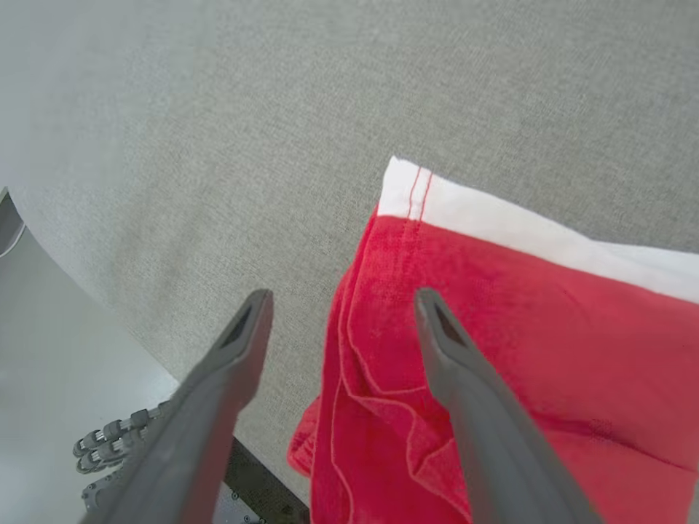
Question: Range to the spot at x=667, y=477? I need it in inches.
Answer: 4.8in.

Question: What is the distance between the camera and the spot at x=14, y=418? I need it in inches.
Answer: 27.2in.

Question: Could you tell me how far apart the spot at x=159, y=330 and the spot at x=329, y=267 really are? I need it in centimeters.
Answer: 13.9cm.

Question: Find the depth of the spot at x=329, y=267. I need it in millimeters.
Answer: 206mm.

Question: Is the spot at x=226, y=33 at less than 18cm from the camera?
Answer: Nope.

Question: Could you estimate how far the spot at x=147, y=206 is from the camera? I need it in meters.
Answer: 0.266m.

